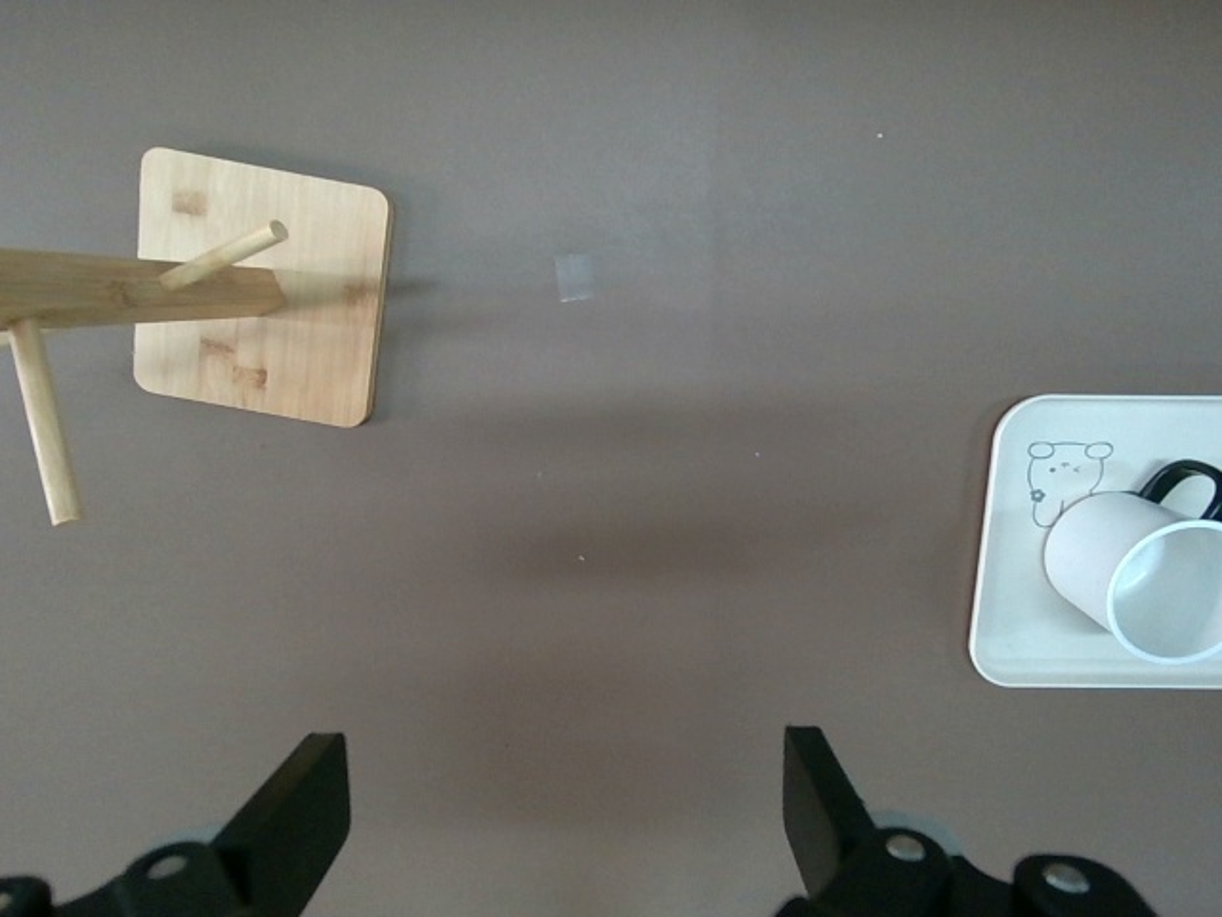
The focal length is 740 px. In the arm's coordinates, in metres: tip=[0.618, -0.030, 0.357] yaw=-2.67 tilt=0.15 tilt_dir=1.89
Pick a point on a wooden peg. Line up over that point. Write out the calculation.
Wooden peg: pixel (23, 333)
Spot straight below the gripper: (613, 432)
Gap right in the picture ≈ -0.217 m
Gap up in the picture ≈ 0.087 m
Picture right, in the arm's axes = (cos(yaw), sin(yaw)) = (cos(-2.67), sin(-2.67)) = (-0.891, -0.454)
Picture up, in the arm's axes = (-sin(yaw), cos(yaw)) = (0.454, -0.891)
Move = gap right · picture right + gap up · picture up = -0.217 · (-0.891, -0.454) + 0.087 · (0.454, -0.891) = (0.233, 0.021) m
Goal = tip + move = (0.618, -0.030) + (0.233, 0.021) = (0.851, -0.009) m
Length of the move = √(0.233² + 0.021²) = 0.234 m
Lined up before the move (within 0.02 m)? 0.234 ≥ 0.02, so no
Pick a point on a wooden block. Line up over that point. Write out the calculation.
Wooden block: pixel (298, 362)
Spot straight below the gripper: (613, 432)
Gap right in the picture ≈ -0.212 m
Gap up in the picture ≈ 0.054 m
Picture right, in the arm's axes = (cos(yaw), sin(yaw)) = (cos(-2.67), sin(-2.67)) = (-0.891, -0.454)
Picture up, in the arm's axes = (-sin(yaw), cos(yaw)) = (0.454, -0.891)
Move = gap right · picture right + gap up · picture up = -0.212 · (-0.891, -0.454) + 0.054 · (0.454, -0.891) = (0.213, 0.048) m
Goal = tip + move = (0.618, -0.030) + (0.213, 0.048) = (0.831, 0.018) m
Length of the move = √(0.213² + 0.048²) = 0.218 m
Lined up before the move (within 0.02 m)? 0.218 ≥ 0.02, so no
